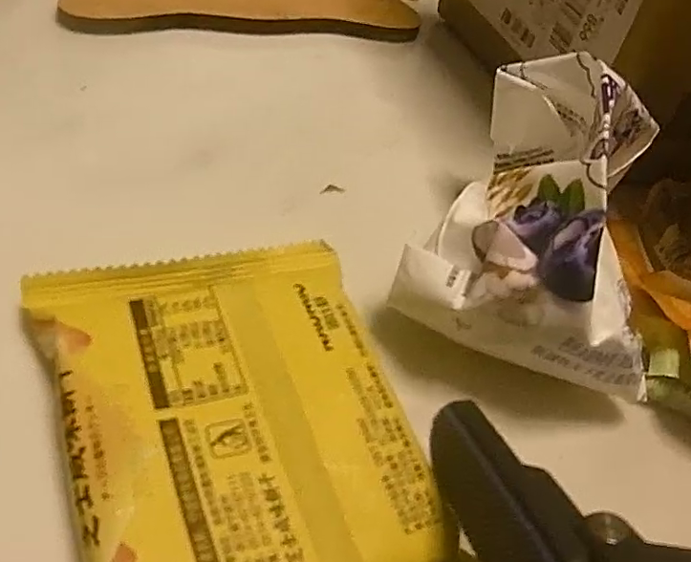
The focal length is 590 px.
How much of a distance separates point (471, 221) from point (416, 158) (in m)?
0.078

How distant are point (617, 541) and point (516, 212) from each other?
3.42 inches

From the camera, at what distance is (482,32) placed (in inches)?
11.33

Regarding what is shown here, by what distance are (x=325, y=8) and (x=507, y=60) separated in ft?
0.315

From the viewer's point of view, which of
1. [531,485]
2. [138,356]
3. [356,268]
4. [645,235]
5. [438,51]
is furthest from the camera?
[438,51]

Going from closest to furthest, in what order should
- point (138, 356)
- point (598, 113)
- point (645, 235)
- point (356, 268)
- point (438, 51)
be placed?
point (138, 356), point (598, 113), point (356, 268), point (645, 235), point (438, 51)

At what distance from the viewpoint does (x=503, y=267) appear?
134mm

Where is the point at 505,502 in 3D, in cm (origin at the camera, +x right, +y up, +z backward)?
(2.8, -3.6, -9.0)

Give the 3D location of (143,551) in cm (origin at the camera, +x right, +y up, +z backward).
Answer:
(-3.2, -4.8, -8.9)

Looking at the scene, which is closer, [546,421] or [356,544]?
[356,544]

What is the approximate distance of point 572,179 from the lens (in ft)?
0.446

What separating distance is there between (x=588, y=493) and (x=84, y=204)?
0.166 metres

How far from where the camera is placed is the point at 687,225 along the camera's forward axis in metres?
0.218

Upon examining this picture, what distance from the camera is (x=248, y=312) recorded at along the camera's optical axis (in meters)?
0.129

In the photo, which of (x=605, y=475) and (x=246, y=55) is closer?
(x=605, y=475)

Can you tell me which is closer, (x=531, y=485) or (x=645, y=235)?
(x=531, y=485)

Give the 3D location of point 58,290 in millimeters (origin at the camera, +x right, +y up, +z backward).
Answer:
(-64, -3, -120)

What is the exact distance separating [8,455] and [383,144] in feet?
0.548

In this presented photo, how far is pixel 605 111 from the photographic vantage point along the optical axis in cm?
13.7

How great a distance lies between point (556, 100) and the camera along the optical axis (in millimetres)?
164

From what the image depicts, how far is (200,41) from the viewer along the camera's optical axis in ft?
0.785

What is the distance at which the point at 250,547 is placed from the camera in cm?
9.5

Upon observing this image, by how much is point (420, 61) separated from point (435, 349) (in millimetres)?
173
